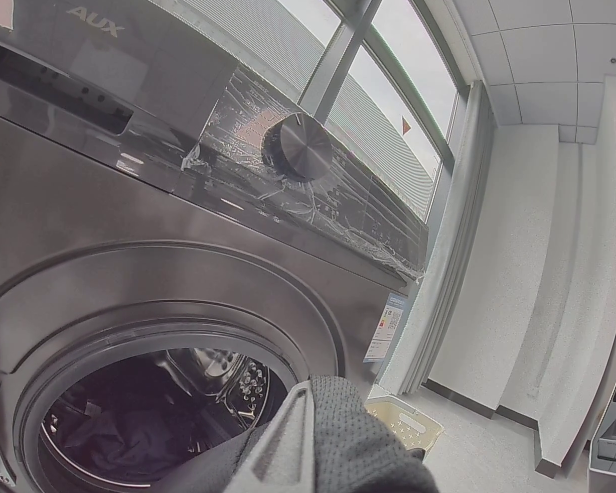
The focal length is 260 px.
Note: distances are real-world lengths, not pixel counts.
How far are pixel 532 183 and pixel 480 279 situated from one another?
1.06 m

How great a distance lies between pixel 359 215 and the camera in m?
0.28

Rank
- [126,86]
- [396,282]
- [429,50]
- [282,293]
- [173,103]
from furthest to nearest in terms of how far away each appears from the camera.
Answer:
[429,50] > [396,282] > [282,293] > [173,103] > [126,86]

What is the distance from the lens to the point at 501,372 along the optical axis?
5.521ft

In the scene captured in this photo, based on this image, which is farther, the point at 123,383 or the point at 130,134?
the point at 123,383

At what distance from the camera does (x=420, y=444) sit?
0.72 m

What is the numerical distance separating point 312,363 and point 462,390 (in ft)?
7.47

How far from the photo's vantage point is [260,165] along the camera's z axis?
19.7 centimetres

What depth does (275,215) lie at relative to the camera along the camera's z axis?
0.22 meters

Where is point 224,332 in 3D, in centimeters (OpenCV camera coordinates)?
(-7.3, 7.5, 21.9)

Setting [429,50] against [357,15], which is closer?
[357,15]

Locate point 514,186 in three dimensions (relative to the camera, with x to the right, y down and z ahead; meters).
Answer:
(1.963, -0.571, 2.028)

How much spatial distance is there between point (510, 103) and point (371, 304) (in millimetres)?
2925

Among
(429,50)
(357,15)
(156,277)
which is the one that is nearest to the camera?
(156,277)

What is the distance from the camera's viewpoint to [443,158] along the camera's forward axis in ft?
6.31

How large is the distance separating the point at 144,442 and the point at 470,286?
245.7cm

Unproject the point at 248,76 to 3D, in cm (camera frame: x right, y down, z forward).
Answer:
(-4.9, -13.9, 18.7)

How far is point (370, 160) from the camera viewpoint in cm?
140.5

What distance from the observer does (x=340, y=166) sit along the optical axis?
0.26 metres

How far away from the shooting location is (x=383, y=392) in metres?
1.75

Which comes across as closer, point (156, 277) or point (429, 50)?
point (156, 277)

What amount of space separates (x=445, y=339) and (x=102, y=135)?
2528 millimetres

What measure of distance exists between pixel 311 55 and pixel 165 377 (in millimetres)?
1380
